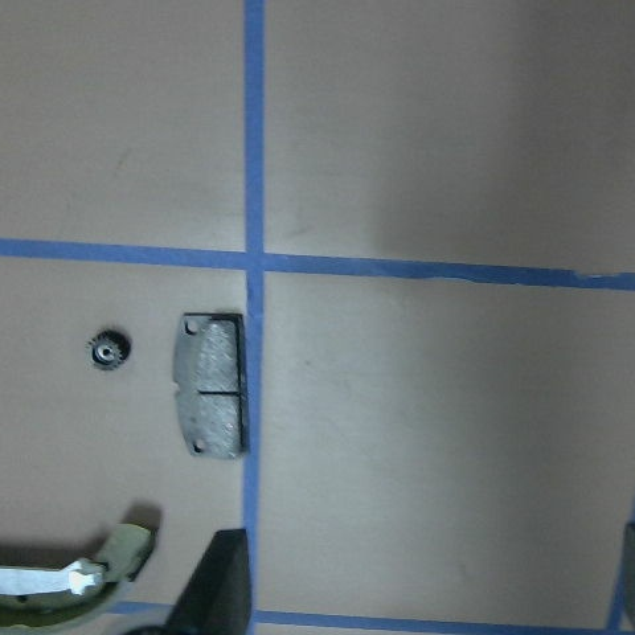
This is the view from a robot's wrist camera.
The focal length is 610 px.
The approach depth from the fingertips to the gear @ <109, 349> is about 26 cm.
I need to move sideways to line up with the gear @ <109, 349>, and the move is 20 cm left.
